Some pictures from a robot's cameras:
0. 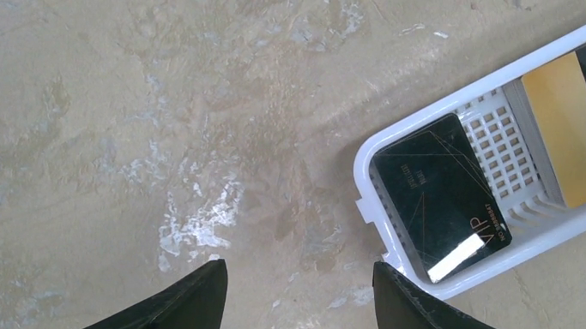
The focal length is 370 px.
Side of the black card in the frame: right.
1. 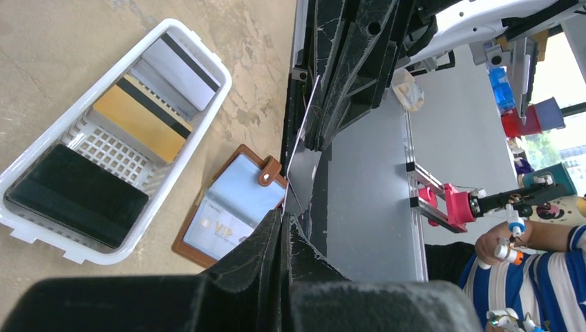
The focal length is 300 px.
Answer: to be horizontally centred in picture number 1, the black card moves right.
